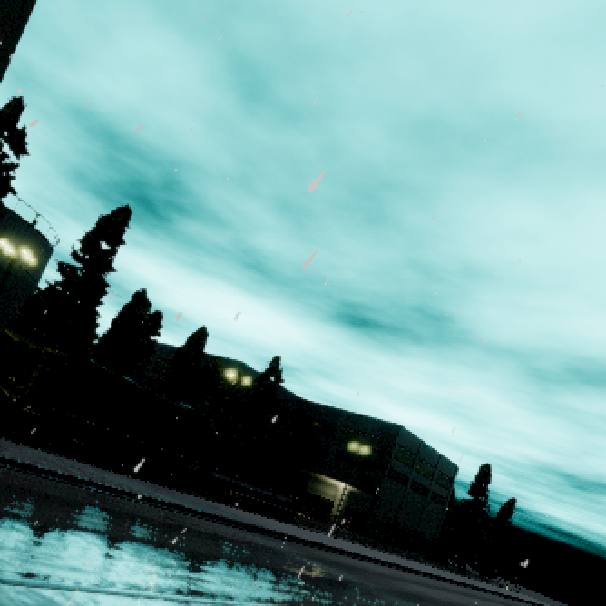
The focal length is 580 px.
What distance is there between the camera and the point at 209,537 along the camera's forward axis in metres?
21.8

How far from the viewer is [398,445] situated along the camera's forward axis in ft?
257

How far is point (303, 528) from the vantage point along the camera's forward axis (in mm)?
45290

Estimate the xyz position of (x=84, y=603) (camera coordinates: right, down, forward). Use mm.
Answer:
(-3363, 4612, 8159)

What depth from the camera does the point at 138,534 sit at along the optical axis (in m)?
16.7

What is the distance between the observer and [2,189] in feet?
116

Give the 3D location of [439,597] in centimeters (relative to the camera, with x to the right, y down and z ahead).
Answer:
(818, 1827, 3551)

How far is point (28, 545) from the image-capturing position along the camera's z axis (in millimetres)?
10847

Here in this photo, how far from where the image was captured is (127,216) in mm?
43147

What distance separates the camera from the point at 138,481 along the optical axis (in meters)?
29.7

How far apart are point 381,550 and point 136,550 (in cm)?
4800

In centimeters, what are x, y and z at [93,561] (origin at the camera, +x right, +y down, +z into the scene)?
(-457, 563, 1166)

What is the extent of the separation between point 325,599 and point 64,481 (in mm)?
10429

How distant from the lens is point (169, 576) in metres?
13.2
